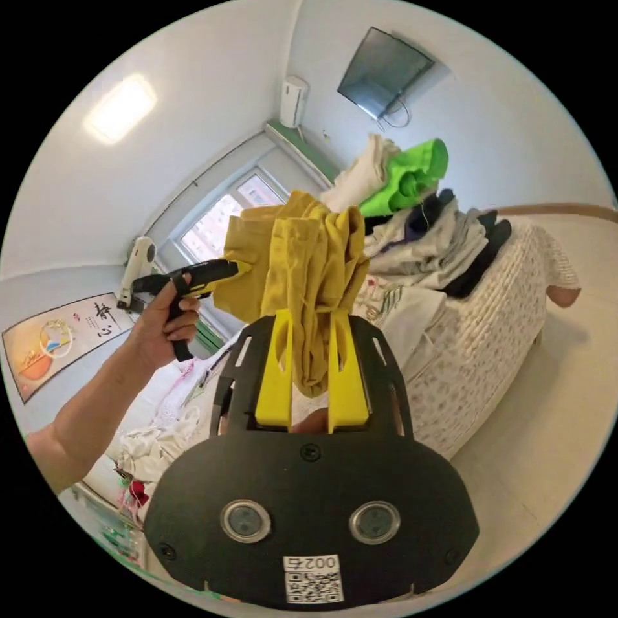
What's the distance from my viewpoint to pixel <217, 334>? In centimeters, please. Looks like 267.3 centimeters.
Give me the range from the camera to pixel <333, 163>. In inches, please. Pixel <333, 163> sits about 96.8 inches away.
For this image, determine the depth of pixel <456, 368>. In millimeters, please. That's 214 millimeters.
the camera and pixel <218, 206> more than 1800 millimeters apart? Yes.
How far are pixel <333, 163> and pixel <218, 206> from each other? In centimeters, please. Close to 208.1 centimeters.
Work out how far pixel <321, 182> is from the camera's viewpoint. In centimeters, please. Approximately 265.6 centimeters.
